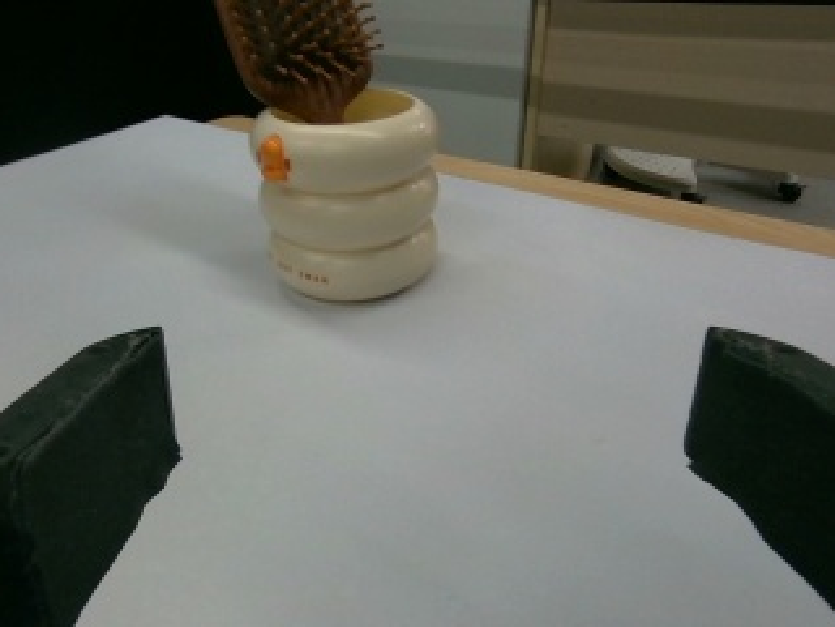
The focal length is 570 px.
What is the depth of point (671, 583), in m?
0.18
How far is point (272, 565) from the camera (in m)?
0.19
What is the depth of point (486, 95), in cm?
149.1
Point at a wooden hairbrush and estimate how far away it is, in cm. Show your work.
Position in the image: (303, 45)
Edges: (236, 62), (371, 62)
Apparent size = 371 - 236 = 135 px
Physical size ~ 7.3 cm
Depth = focal length * physical size / apparent size = 570 * 7.3 / 135 = 30.8 cm
